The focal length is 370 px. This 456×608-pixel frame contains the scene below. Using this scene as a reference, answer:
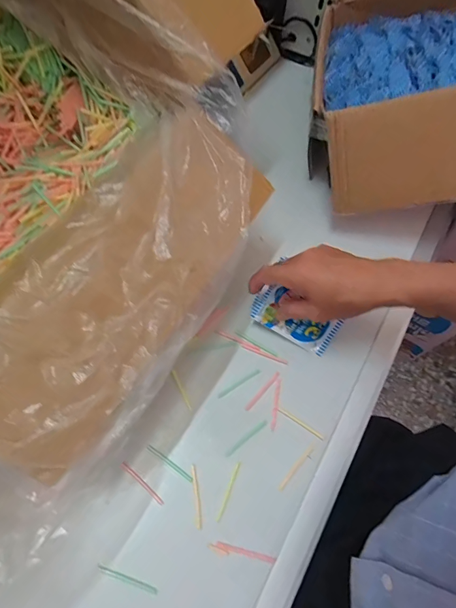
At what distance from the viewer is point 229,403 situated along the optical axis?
443mm

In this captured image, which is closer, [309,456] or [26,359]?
[26,359]

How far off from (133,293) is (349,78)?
1.612 feet

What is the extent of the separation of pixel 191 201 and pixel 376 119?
265mm

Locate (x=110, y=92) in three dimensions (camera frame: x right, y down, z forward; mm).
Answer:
(-141, -254, 450)

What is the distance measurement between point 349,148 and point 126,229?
0.33 m

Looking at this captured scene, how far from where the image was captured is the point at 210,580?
0.37 m

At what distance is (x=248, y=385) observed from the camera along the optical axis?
0.45 m

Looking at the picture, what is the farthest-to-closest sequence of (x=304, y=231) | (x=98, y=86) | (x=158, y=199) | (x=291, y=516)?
(x=304, y=231) → (x=98, y=86) → (x=291, y=516) → (x=158, y=199)

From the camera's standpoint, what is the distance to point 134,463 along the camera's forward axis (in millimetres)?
409

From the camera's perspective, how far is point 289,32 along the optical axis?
723 mm

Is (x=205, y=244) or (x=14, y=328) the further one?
(x=205, y=244)

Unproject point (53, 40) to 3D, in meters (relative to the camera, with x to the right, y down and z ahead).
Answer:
(-0.199, -0.299, 0.425)

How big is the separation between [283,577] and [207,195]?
1.268 feet

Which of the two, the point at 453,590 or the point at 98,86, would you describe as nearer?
the point at 453,590

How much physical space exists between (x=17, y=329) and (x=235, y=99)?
0.954 ft

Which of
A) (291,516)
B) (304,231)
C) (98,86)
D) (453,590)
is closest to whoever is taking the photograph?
(453,590)

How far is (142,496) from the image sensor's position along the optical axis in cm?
39.7

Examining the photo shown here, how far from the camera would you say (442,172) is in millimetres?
475

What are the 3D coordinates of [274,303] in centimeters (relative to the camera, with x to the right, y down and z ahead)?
(5.8, 0.0, 46.2)

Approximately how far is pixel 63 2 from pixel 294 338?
1.450 ft

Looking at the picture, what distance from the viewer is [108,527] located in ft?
1.24

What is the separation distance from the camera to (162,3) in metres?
0.35
